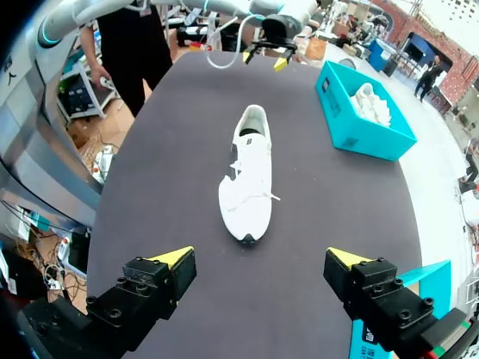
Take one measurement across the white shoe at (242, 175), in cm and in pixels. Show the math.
True size ≈ 10.4 cm
Endpoints: (223, 178), (271, 171)
Size in the image = √((271 - 223)² + (178 - 171)²) = 49 px
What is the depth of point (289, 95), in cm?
61.3
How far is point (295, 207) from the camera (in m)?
0.41
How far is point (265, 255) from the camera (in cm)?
35.4
